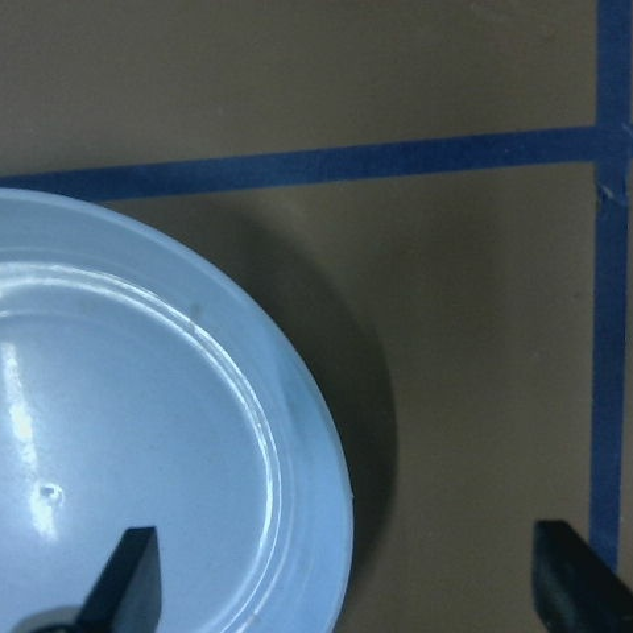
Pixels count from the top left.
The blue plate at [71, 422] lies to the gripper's left.
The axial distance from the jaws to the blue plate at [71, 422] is 4 cm.
